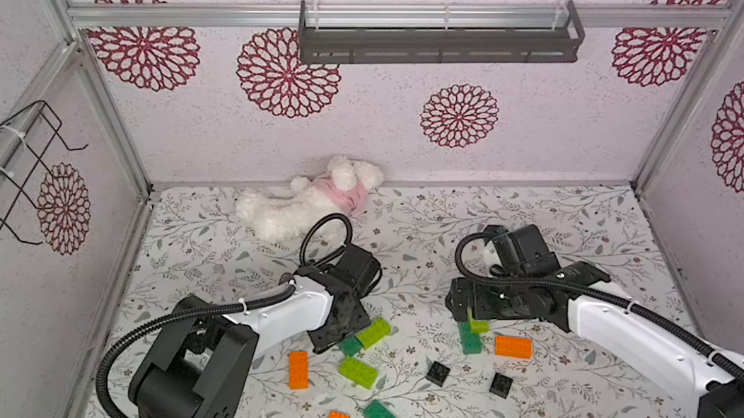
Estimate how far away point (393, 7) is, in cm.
93.6
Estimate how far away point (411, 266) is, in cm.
109.3
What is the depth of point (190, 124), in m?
1.14
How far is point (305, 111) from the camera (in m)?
1.13
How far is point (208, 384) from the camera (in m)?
0.50
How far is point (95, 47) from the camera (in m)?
1.00
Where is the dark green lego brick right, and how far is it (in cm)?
(472, 340), 96.7 cm
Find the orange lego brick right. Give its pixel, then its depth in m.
(507, 346), 0.959 m
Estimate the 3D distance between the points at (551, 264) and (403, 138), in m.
0.58
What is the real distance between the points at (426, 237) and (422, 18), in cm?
44.4
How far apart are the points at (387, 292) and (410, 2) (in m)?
0.54
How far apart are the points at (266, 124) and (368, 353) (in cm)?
54.1
